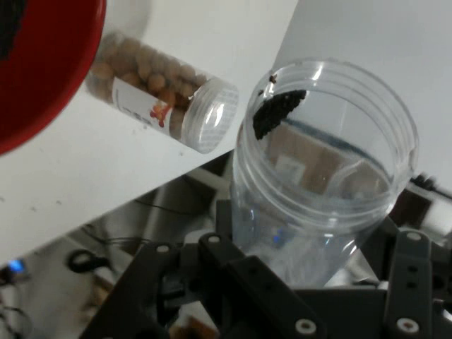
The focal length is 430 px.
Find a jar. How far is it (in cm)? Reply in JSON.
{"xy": [173, 97], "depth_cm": 34.3}
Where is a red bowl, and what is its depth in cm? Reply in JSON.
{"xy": [46, 67], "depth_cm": 27.3}
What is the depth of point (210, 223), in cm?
140.7
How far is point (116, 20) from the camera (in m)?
0.375
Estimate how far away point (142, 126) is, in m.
0.495
